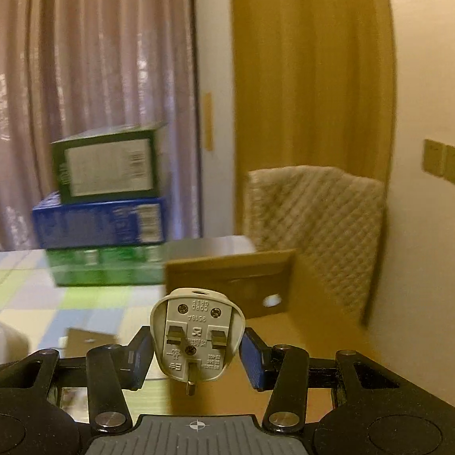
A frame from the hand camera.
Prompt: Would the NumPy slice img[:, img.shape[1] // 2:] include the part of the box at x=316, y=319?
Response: yes

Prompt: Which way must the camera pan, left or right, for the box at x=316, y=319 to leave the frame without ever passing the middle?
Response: left

